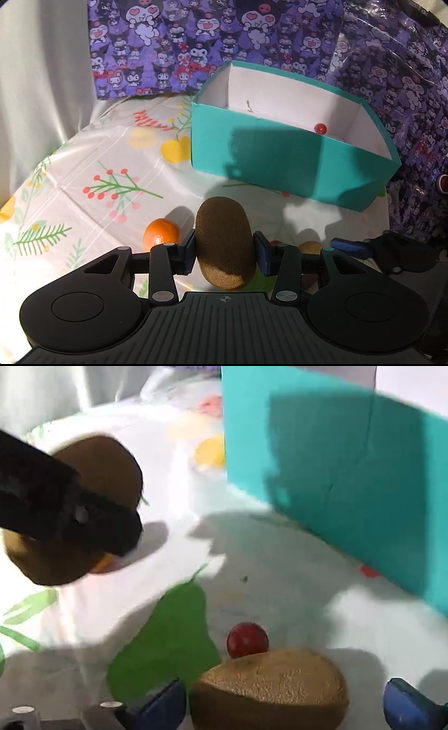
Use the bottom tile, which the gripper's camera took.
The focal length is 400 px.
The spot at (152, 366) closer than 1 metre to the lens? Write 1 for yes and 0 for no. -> 1
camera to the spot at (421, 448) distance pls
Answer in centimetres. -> Looks like 17.0 centimetres.
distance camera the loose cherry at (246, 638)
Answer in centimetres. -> Maybe 18.9 centimetres.
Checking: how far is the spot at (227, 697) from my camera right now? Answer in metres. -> 0.142 metres or so.
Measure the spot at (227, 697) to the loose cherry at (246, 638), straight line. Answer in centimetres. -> Around 5.0 centimetres.
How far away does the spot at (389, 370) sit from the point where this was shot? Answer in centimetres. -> Depth: 36.6 centimetres.
